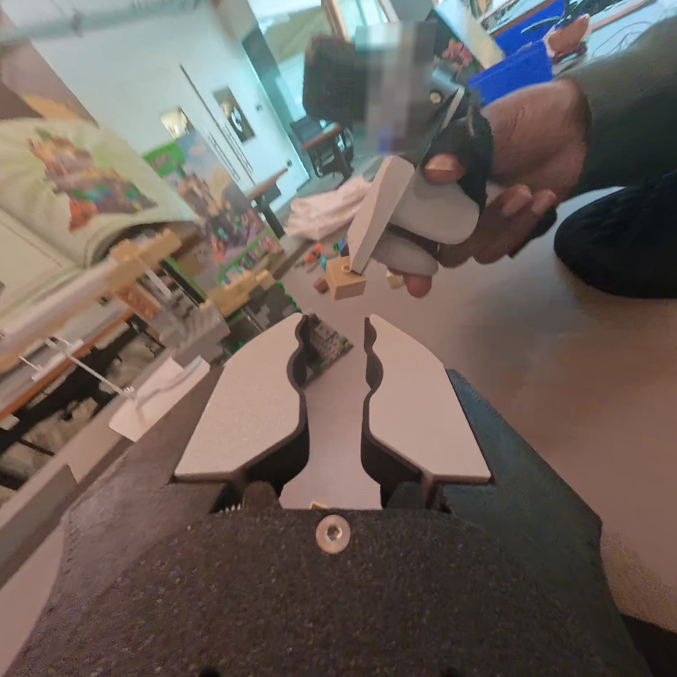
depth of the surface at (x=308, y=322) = 34.8 cm.
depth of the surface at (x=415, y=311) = 28.1 cm.
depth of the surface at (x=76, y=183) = 33.0 cm.
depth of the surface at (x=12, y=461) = 174.2 cm.
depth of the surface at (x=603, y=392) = 15.6 cm.
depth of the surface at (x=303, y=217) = 65.7 cm.
